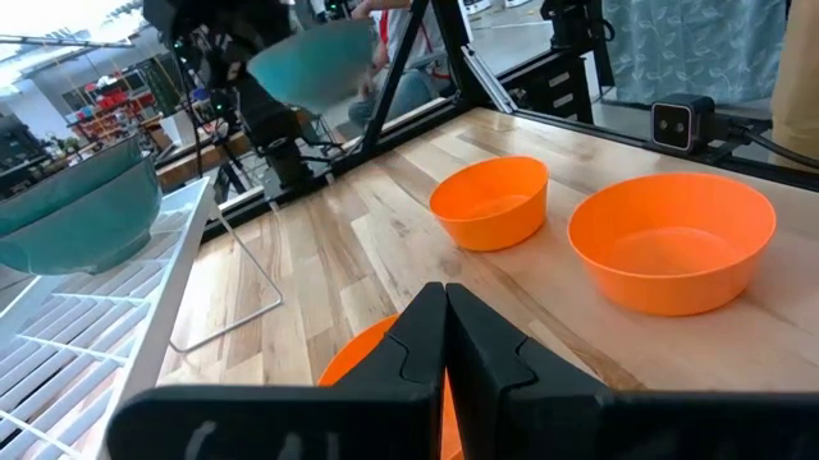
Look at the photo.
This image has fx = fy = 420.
The forward distance from the fingertips along the gripper's pointing direction to the orange mini bowl at pixel 672,230 is 212 mm.
To line up on the rack at pixel 86,325, the camera view shows the gripper should go down.
Measured along the approach axis, the fingertips are short of the rack at pixel 86,325 by 108 mm.
